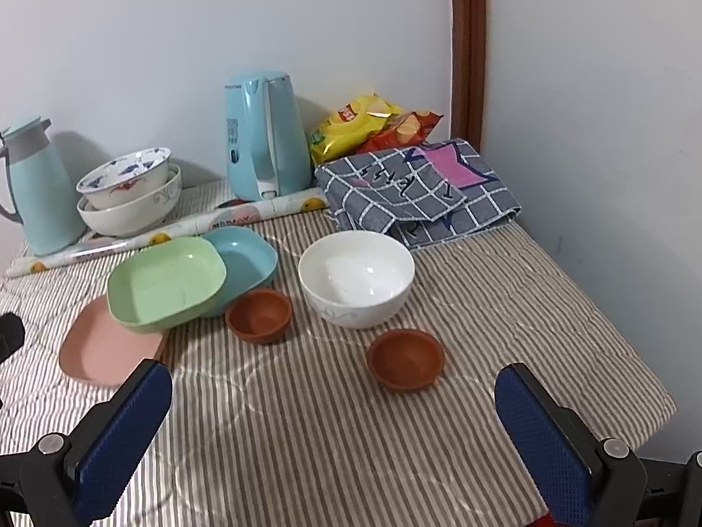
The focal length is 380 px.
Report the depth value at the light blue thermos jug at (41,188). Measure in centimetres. 50.1 centimeters
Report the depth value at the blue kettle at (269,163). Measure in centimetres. 53.1 centimeters
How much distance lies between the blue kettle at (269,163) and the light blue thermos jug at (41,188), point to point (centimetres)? 40.6 centimeters
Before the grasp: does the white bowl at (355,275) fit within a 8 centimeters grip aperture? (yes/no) no
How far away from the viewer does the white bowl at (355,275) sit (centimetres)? 43.5 centimeters
